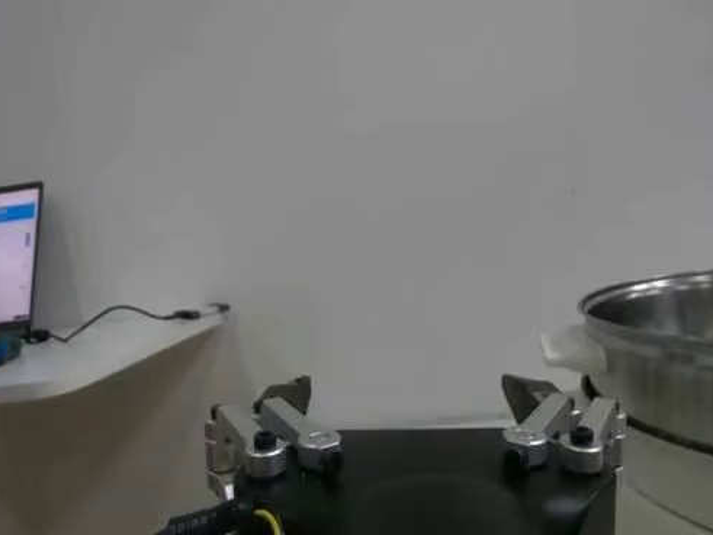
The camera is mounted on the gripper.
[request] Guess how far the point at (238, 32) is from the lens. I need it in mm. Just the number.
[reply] 729
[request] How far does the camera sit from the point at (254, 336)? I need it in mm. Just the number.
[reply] 770
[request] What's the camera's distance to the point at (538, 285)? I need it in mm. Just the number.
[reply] 687
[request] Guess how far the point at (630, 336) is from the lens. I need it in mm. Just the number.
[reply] 315
